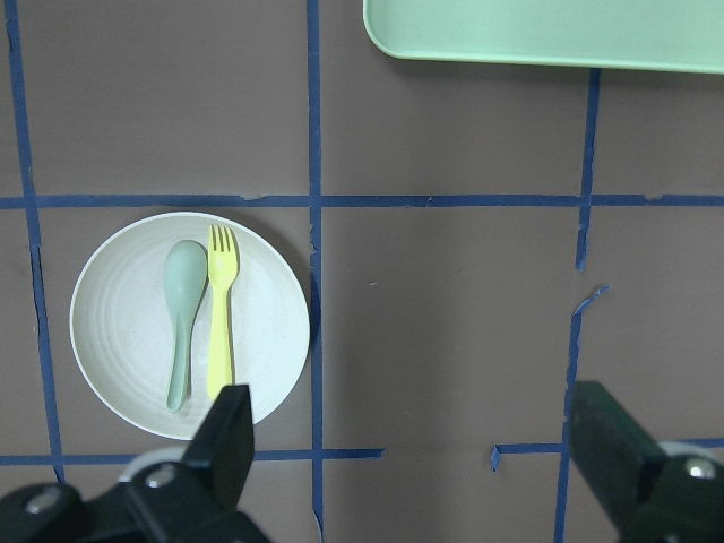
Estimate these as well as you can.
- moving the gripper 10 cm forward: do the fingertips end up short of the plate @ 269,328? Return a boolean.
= true
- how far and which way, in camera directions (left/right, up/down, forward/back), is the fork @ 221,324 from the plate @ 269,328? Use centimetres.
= 3.9 left; 0.6 up; 1.5 back
